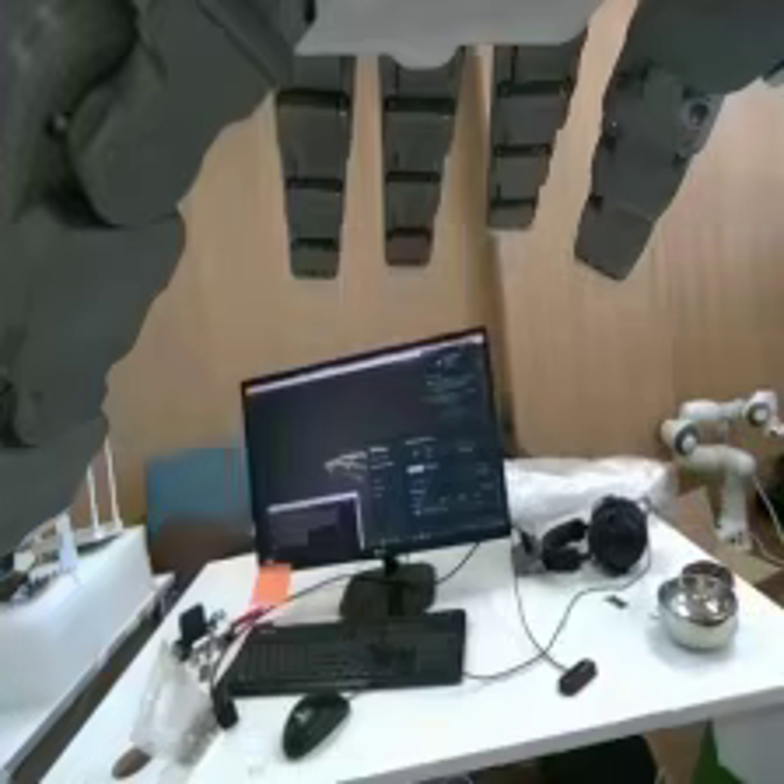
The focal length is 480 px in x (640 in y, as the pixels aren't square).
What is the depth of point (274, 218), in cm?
261.1
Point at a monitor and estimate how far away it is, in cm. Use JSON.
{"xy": [390, 453], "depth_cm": 100.3}
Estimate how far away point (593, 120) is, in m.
2.31
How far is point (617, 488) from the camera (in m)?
1.05
